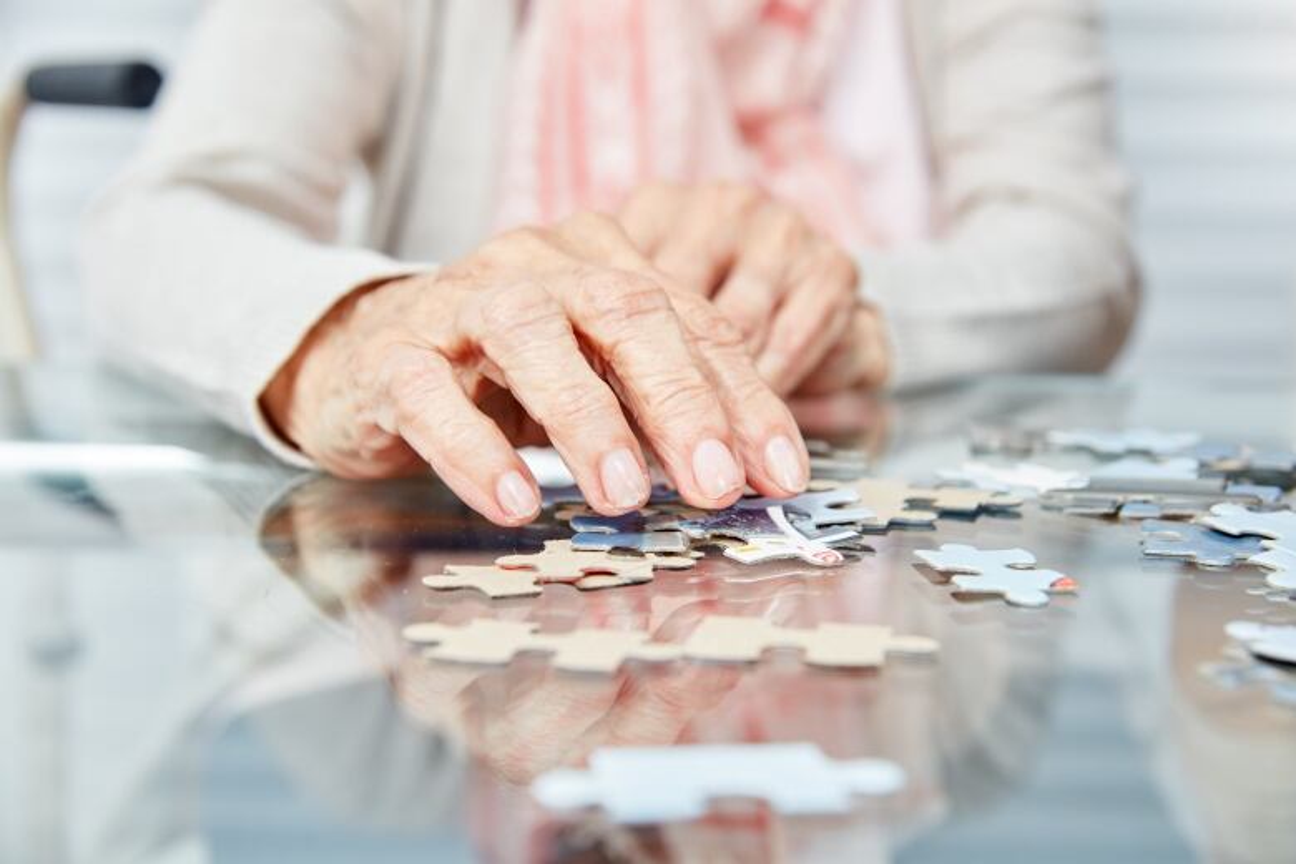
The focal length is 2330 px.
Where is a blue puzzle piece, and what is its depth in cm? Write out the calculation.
Position in the image: (1197, 544)
Endpoints: (1143, 535), (1263, 550)
Span in the image = sqrt((1263 - 1143)^2 + (550 - 535)^2) = 121 px
Physical span ≈ 2.7 cm
Distance from the camera = focal length * physical span / span in the image = 2330 * 2.7 / 121 = 52.0 cm
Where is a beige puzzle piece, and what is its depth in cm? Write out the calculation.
Position in the image: (527, 638)
Endpoints: (404, 635), (677, 652)
Span in the image = sqrt((677 - 404)^2 + (652 - 635)^2) = 274 px
Physical span ≈ 5.2 cm
Distance from the camera = focal length * physical span / span in the image = 2330 * 5.2 / 274 = 44.2 cm
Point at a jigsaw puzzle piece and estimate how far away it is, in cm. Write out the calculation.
Position in the image: (715, 780)
Endpoints: (532, 786), (904, 776)
Span in the image = sqrt((904 - 532)^2 + (786 - 776)^2) = 372 px
Physical span ≈ 6.1 cm
Distance from the camera = focal length * physical span / span in the image = 2330 * 6.1 / 372 = 38.2 cm
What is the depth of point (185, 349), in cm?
72.0
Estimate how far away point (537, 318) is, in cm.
57.0
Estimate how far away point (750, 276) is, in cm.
73.0
